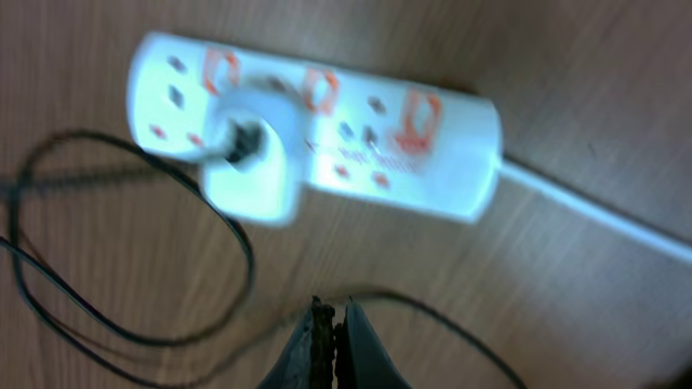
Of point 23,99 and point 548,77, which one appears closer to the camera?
point 548,77

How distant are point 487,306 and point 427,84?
0.530 ft

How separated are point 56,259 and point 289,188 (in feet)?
0.759

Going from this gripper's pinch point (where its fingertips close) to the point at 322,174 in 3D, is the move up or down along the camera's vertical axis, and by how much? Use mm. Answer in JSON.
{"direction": "up", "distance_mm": 45}

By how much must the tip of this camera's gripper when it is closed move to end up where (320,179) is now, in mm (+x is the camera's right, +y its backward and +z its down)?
(-13, -107, -42)

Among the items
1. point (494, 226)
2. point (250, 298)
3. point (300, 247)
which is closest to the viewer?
point (494, 226)

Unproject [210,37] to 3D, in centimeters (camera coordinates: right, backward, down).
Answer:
(-7.8, -20.5, -9.1)

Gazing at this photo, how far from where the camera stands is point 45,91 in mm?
228

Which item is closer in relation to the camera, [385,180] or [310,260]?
[385,180]

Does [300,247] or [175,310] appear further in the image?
[175,310]

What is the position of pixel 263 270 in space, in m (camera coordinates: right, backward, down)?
(-0.059, -0.260, 0.058)

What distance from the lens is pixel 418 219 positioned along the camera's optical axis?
0.232 meters

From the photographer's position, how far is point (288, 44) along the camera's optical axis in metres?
0.201

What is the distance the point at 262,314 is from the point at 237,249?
0.197 feet

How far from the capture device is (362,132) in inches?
7.40

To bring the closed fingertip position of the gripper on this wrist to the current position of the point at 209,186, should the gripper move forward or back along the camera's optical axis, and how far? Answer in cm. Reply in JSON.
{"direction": "forward", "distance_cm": 8.5}

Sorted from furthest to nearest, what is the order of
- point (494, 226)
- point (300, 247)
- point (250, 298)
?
point (250, 298) → point (300, 247) → point (494, 226)

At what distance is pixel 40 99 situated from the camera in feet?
0.755

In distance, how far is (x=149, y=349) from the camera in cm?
30.3

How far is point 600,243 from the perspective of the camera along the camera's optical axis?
0.225m

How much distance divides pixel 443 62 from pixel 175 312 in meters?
0.272

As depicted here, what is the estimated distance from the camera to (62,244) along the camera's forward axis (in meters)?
0.271

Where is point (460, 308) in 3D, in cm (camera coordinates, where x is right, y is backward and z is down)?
(8.5, -25.4, 8.4)

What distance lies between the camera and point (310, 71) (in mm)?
185

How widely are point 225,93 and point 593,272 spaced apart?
0.253 metres

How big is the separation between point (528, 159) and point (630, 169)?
60 millimetres

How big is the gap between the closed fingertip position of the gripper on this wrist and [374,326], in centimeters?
18.8
